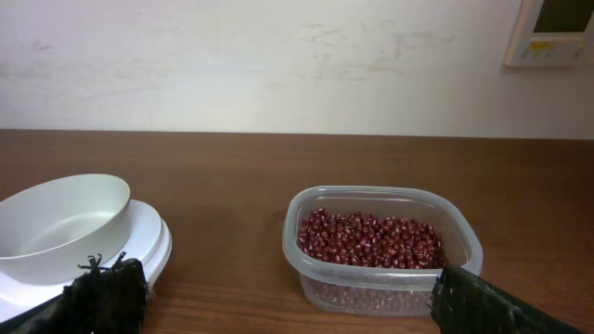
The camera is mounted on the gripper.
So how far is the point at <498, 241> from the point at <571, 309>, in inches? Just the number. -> 3.5
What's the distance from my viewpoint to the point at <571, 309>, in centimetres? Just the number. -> 27.2
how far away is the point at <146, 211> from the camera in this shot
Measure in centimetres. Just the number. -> 33.9
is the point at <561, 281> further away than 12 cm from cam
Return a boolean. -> True
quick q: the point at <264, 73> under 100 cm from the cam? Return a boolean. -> True
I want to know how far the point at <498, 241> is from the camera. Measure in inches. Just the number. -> 13.7
